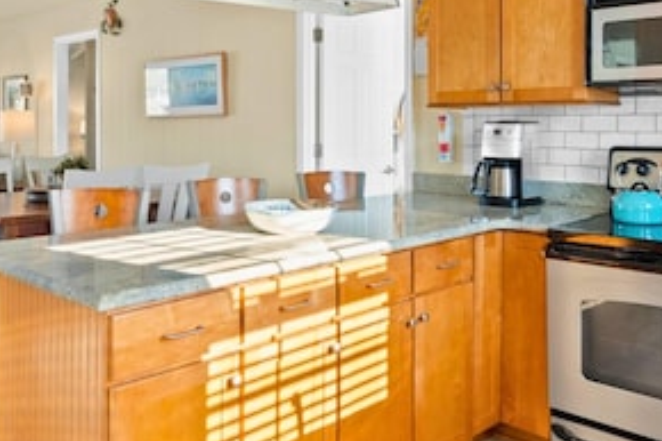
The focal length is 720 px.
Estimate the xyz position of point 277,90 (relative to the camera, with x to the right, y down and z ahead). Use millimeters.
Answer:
(-362, -870, 4729)

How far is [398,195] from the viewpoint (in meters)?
3.67

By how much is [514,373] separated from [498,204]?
725mm

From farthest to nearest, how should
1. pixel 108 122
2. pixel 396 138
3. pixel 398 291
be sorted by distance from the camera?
pixel 108 122, pixel 396 138, pixel 398 291

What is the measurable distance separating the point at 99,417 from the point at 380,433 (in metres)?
1.02

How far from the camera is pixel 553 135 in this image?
3371mm

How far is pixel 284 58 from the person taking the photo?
183 inches

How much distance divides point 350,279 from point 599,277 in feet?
2.97

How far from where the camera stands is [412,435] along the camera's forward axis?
2.51 meters

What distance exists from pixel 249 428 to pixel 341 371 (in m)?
0.37

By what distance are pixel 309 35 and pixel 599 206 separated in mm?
2095

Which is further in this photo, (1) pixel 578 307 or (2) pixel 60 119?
(2) pixel 60 119

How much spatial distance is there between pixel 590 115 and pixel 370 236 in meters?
1.44

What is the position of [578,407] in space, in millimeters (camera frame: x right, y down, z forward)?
(845, 632, 2675)

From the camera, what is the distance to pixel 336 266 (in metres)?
2.13

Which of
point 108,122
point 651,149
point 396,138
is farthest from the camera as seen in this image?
point 108,122

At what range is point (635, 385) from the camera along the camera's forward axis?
2.54 meters

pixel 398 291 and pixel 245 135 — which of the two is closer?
pixel 398 291

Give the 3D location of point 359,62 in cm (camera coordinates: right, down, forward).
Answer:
(17, -95, 428)

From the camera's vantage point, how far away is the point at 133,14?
5.76 meters

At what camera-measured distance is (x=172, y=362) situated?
5.58ft

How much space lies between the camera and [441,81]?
10.8 feet

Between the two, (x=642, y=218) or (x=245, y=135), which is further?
(x=245, y=135)
